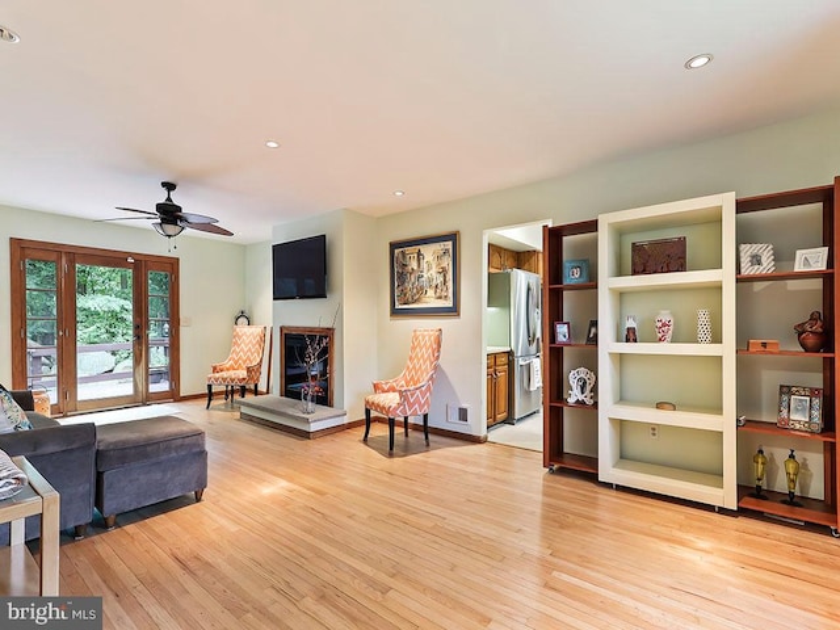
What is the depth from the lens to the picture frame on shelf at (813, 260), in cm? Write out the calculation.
Edge pixels: (794, 260), (828, 258)
Real span parallel to the image plane ≈ 20.3 cm
Span in the image = √((828 - 794)² + (260 - 258)²) = 34 px
Focal length ≈ 410 px
Depth = focal length · real span / span in the image = 410 · 20.3 / 34 = 244.8 cm
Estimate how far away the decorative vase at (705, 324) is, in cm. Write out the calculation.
Edge pixels: (703, 308), (704, 344)
Real span parallel to the image plane ≈ 24.7 cm
Span in the image = √((704 - 703)² + (344 - 308)²) = 36 px
Depth = focal length · real span / span in the image = 410 · 24.7 / 36 = 281.3 cm
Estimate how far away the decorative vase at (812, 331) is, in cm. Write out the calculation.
Edge pixels: (814, 310), (814, 352)
Real span parallel to the image plane ≈ 25.7 cm
Span in the image = 352 - 310 = 42 px
Depth = focal length · real span / span in the image = 410 · 25.7 / 42 = 250.9 cm
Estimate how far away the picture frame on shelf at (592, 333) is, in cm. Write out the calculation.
Edge pixels: (593, 319), (591, 344)
Real span parallel to the image plane ≈ 20.7 cm
Span in the image = √((593 - 591)² + (344 - 319)²) = 25 px
Depth = focal length · real span / span in the image = 410 · 20.7 / 25 = 339.5 cm
